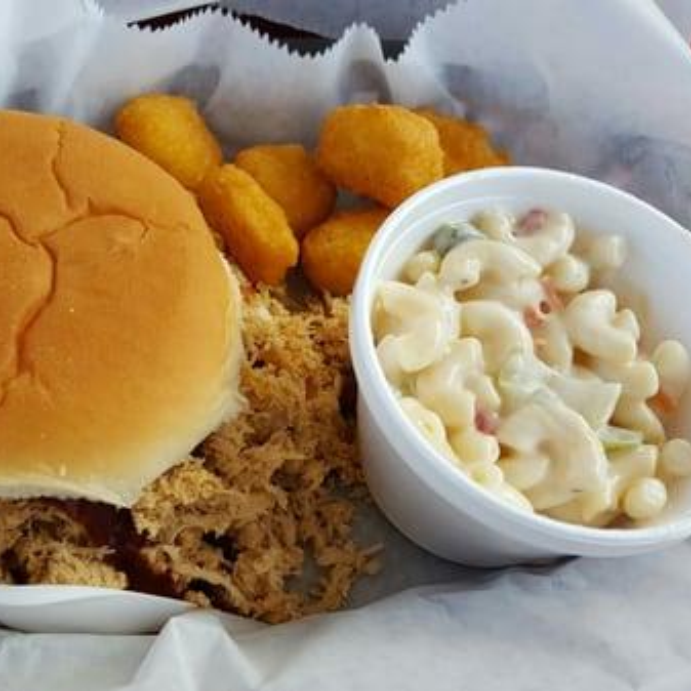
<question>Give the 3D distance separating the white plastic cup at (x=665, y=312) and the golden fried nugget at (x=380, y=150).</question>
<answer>Straight line: 7.5 cm.</answer>
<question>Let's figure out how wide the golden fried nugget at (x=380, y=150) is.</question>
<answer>I'd put it at 2.9 cm.</answer>
